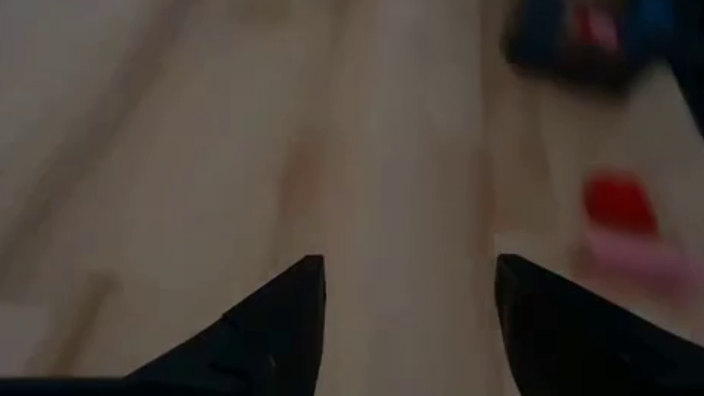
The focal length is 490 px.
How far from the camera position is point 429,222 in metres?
0.323

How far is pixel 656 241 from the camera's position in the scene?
0.344 m

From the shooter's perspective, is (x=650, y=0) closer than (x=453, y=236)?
No

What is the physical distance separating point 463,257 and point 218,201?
6.20 inches

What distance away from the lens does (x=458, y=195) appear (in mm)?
342

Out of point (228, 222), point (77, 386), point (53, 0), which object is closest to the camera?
point (77, 386)

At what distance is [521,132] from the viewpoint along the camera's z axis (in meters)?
0.399

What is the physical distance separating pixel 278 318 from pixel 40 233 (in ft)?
0.841

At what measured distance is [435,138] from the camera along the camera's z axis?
0.377 metres

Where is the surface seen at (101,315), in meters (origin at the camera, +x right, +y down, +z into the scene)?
(-0.126, 0.059, 0.251)

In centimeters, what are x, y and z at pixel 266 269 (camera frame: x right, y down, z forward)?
(-4.9, 4.1, 28.2)

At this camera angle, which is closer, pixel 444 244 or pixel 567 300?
pixel 567 300

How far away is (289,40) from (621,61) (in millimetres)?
290

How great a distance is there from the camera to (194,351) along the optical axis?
0.065 m

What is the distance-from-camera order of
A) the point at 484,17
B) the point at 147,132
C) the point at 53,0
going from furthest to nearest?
the point at 484,17
the point at 53,0
the point at 147,132

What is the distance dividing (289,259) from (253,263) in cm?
2.1

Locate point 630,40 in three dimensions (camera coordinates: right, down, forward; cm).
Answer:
(24.6, -13.9, 42.0)

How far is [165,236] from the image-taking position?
285 millimetres

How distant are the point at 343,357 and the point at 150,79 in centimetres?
24.9

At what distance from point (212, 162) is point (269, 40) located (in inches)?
5.85

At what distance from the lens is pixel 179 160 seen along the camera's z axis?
0.321 m

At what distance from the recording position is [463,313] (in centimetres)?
28.4
